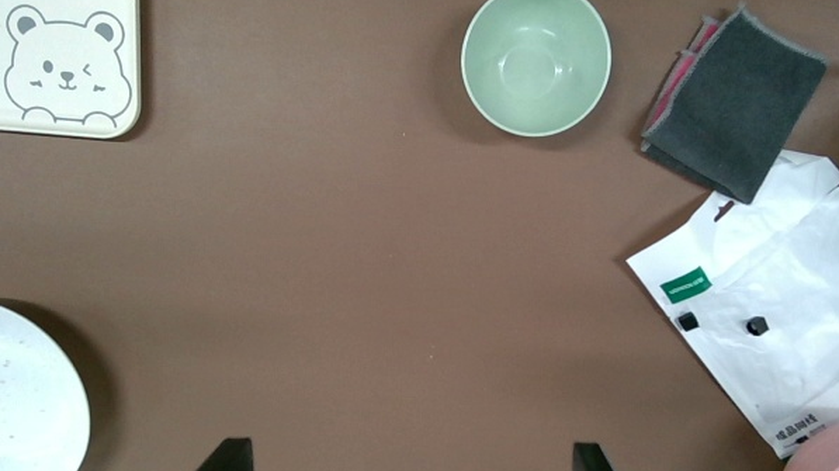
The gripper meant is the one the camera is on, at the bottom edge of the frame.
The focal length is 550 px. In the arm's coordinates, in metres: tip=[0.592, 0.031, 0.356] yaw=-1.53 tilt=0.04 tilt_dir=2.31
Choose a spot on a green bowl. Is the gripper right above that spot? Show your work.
Green bowl: at (536, 47)
Going straight down, the gripper lands at: (448, 266)
Gap right in the image ≈ 0.081 m
Gap up in the image ≈ 0.197 m
Image right, in the arm's axes = (cos(yaw), sin(yaw)) = (cos(-1.53), sin(-1.53)) = (0.041, -0.999)
Image up, in the arm's axes = (-sin(yaw), cos(yaw)) = (0.999, 0.041)
Move = gap right × image right + gap up × image up = 0.081 × (0.041, -0.999) + 0.197 × (0.999, 0.041) = (0.200, -0.073) m
Goal = tip + move = (0.592, 0.031) + (0.200, -0.073) = (0.792, -0.042) m
Length of the move = √(0.200² + (-0.073)²) = 0.213 m
Lined up (within 0.02 m)? 0.213 ≥ 0.02, so no
